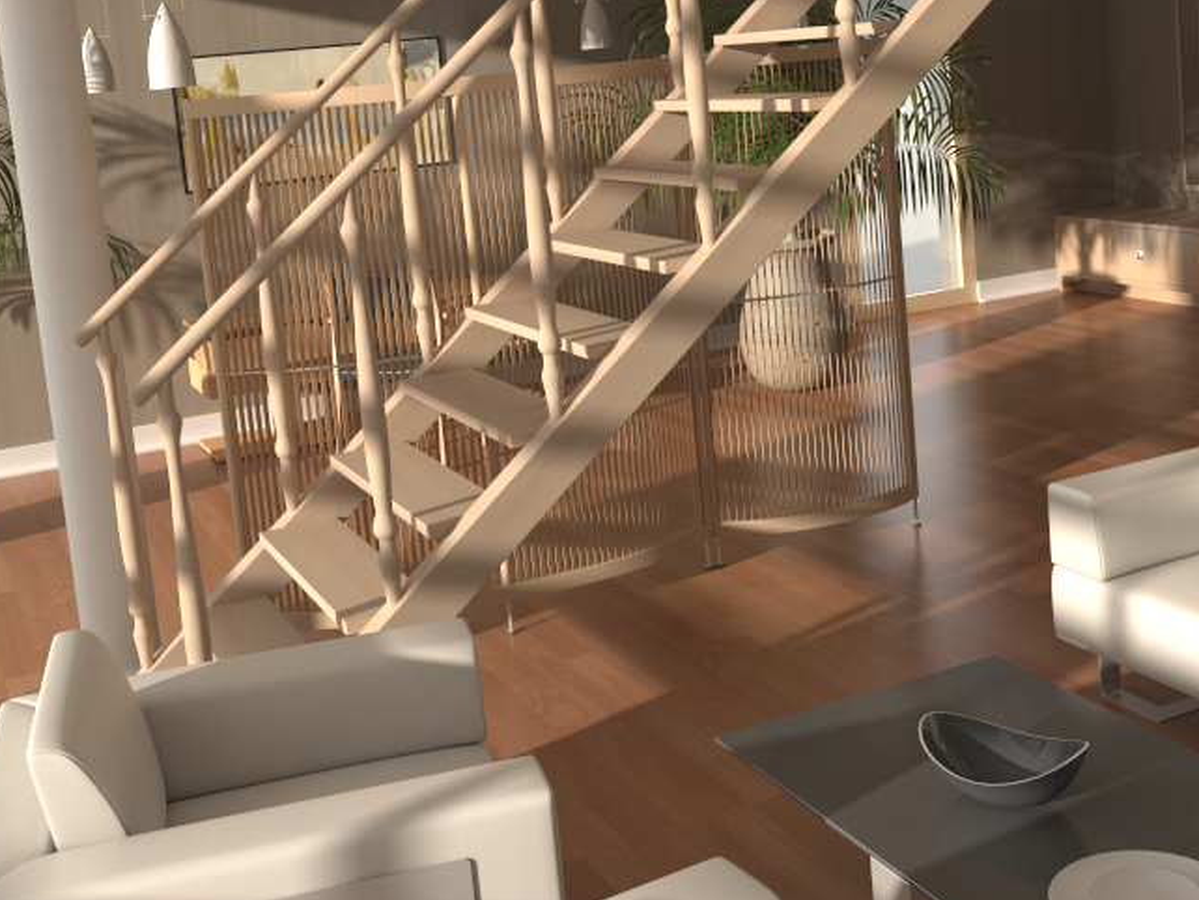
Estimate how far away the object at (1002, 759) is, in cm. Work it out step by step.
Edge pixels: (918, 734), (1079, 768)
Actual span ≈ 29.5 cm
Apparent span = √((1079 - 918)² + (768 - 734)²) = 165 px
Focal length ≈ 1660 px
Distance from the camera = focal length × actual span / apparent span = 1660 × 29.5 / 165 = 296.8 cm
